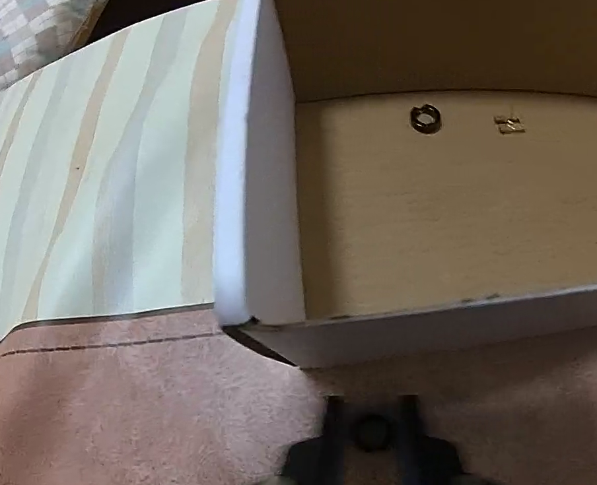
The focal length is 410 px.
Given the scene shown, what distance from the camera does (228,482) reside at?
120mm

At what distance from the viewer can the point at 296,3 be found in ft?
0.427

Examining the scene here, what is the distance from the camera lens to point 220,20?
8.76 inches

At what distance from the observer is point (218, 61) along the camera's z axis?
0.664 feet

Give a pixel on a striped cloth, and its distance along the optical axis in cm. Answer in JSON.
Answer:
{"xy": [87, 171], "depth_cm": 18.9}

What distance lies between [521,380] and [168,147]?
0.579 feet

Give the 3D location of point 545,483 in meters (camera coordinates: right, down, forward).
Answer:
(0.082, 0.080, 0.100)

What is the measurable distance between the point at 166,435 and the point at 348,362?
7.3 cm

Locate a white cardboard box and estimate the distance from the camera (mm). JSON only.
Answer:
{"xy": [498, 309], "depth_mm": 67}

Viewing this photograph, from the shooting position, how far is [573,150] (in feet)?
0.489

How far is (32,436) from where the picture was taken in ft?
0.439

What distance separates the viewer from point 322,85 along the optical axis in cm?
16.8

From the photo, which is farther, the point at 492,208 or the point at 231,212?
the point at 492,208

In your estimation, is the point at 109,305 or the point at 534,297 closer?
the point at 534,297

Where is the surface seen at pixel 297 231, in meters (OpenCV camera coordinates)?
(0.000, -0.004, 0.150)

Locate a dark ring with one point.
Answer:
[371, 433]

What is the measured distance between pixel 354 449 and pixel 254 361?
0.149 feet

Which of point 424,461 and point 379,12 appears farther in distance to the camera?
point 379,12

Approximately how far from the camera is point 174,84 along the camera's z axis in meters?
0.201

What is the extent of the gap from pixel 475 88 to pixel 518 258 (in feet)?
0.280
